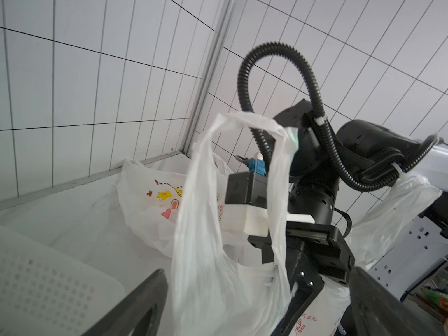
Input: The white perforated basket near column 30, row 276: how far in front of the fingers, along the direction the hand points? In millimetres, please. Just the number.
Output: 99
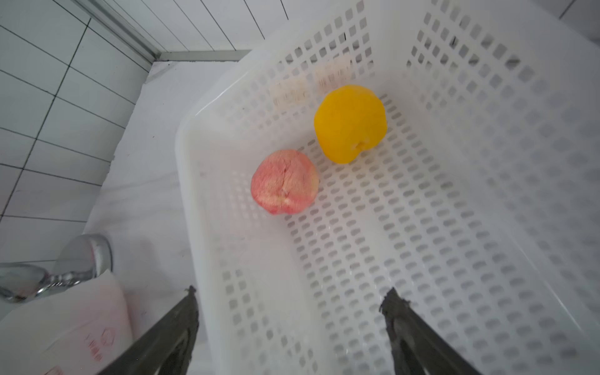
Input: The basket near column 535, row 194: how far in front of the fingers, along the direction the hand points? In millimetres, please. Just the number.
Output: 98
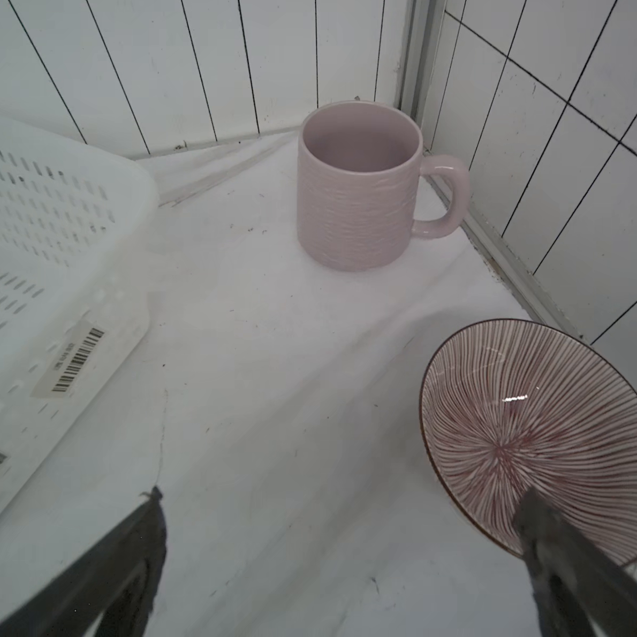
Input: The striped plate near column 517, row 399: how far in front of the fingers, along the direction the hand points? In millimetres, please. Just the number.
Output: 111
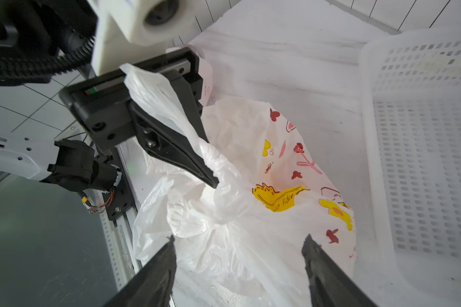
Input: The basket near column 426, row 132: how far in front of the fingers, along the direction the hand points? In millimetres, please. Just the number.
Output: 246
